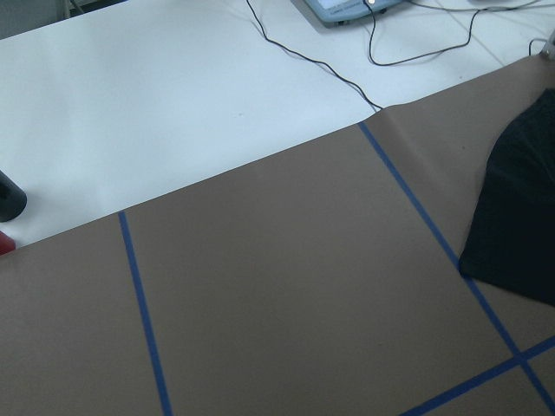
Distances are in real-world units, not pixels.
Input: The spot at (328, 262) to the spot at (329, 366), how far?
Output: Close to 13.3 centimetres.
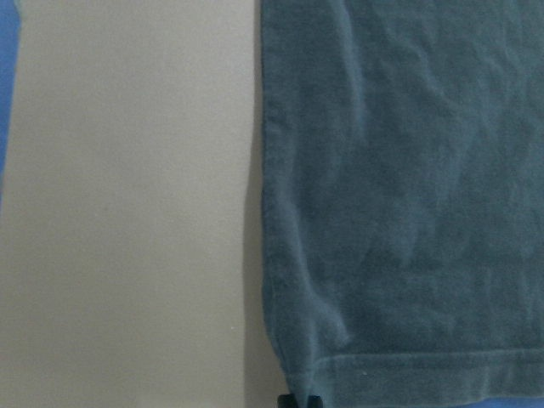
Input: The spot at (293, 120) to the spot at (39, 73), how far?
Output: Close to 10.1 centimetres.
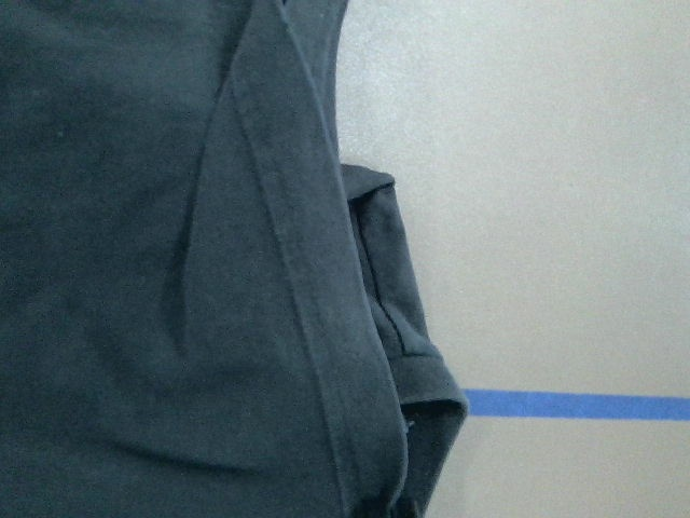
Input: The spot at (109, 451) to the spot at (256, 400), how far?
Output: Close to 4.5 centimetres.
